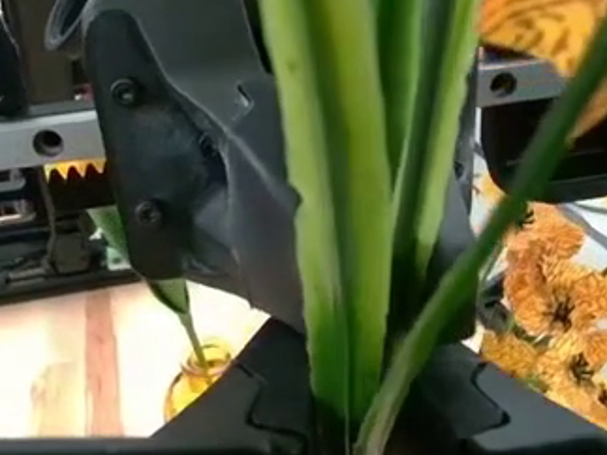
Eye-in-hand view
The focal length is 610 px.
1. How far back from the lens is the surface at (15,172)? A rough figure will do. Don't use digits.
Fourteen centimetres.
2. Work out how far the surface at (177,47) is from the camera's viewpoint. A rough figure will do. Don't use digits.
Eleven centimetres.
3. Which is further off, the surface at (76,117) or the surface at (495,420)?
The surface at (76,117).
